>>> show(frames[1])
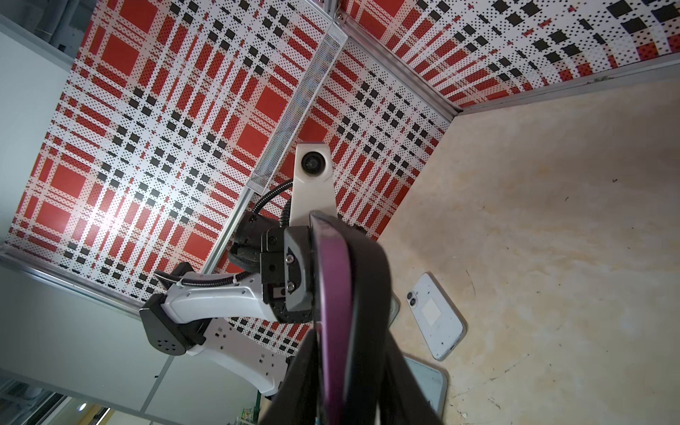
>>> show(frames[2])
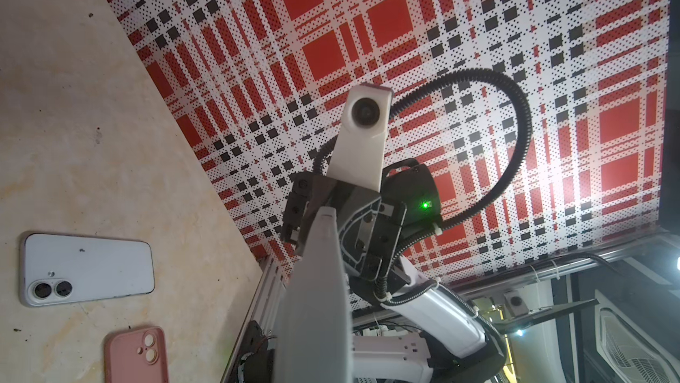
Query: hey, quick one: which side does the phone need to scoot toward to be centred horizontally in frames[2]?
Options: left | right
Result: right
